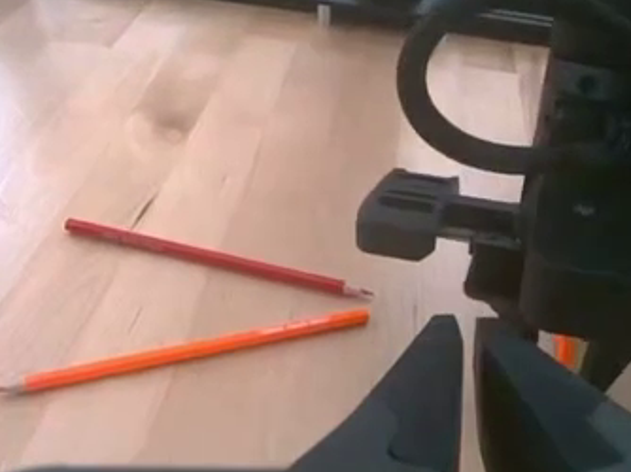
Which way should the end effector shift to line up with the pencil @ (84, 372), left or right? -> left
How far into the scene is the pencil @ (84, 372), counting from the camera (cm)? -> 27.9
